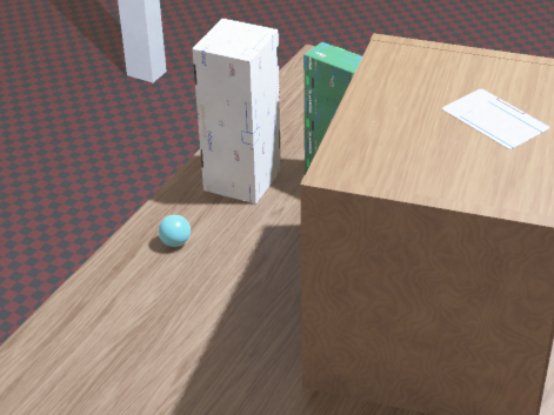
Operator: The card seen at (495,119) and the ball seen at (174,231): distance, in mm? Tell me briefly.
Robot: I get 405 millimetres.
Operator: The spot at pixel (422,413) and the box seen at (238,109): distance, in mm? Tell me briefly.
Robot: I get 404 millimetres.
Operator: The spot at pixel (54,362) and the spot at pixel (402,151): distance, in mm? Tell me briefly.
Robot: I get 420 millimetres.
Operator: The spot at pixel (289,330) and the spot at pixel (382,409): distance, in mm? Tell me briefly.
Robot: I get 141 millimetres.
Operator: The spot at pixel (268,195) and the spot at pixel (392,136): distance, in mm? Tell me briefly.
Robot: I get 367 millimetres.
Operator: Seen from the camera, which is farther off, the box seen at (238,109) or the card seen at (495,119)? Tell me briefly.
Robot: It would be the box.
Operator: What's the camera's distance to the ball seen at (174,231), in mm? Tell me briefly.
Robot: Looks like 1208 millimetres.
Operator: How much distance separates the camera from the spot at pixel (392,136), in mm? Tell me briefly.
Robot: The camera is 958 millimetres from the spot at pixel (392,136).
